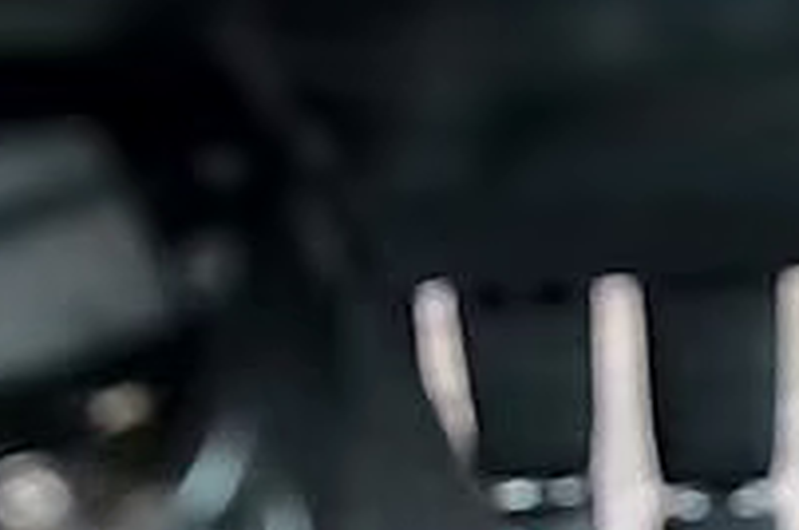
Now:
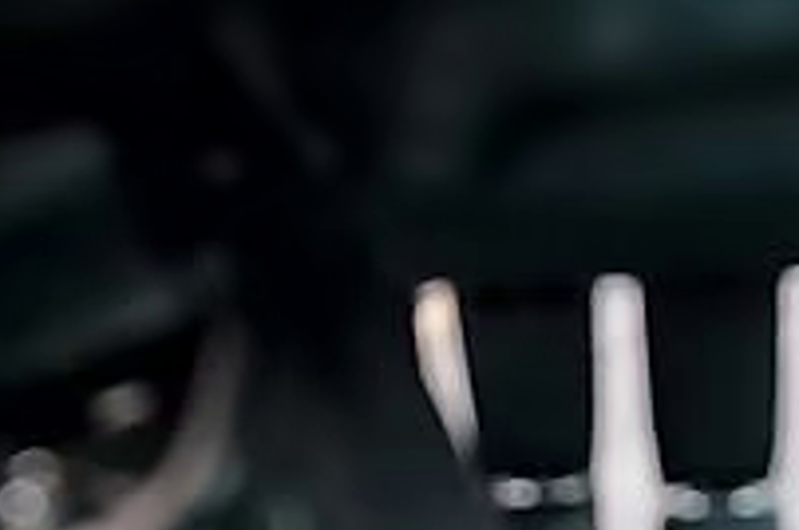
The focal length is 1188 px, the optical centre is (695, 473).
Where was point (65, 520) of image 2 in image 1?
on the gripper
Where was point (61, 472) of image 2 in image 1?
on the gripper
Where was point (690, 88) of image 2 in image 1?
on the gripper
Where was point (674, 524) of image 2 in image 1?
moved
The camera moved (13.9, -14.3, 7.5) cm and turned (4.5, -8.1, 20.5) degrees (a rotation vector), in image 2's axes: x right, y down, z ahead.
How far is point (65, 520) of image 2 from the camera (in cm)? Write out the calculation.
Same point in image 1: it moves with the camera, so can't triangulate
Depth ≈ 6.5 cm
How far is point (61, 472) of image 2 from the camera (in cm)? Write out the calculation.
Same point in image 1: it moves with the camera, so can't triangulate
Depth ≈ 6.8 cm
